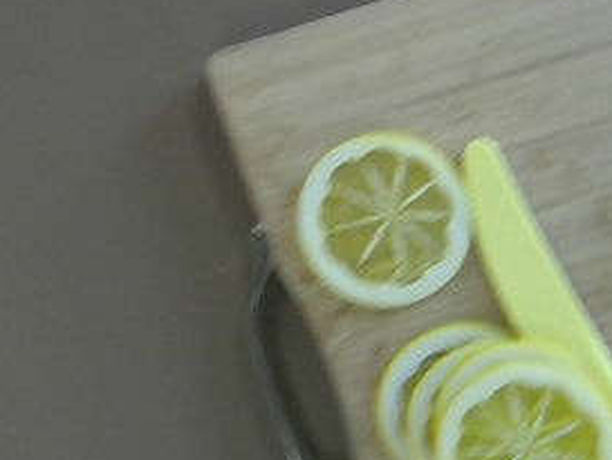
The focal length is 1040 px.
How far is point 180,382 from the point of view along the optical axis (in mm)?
367

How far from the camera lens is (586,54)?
371 millimetres

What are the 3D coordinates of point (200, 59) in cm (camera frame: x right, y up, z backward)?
(-3.7, 6.1, -37.0)

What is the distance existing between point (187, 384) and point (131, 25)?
0.422 feet

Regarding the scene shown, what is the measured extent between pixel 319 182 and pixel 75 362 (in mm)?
106

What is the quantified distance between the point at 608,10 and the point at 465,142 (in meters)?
0.069

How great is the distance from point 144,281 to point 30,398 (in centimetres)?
5.7

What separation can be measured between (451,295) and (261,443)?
8.3cm

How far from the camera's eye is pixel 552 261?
14.17 inches

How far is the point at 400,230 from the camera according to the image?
356mm

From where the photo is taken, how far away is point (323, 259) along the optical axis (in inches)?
13.86

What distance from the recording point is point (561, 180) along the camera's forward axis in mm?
369

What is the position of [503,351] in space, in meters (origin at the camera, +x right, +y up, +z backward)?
(0.062, -0.038, -0.350)

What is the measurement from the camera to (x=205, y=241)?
1.210 feet

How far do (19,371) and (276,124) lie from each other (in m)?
0.124

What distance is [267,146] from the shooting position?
1.174 ft

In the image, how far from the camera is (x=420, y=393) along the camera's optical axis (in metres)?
0.352

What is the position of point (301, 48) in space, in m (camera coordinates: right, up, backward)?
(-0.001, 0.063, -0.360)
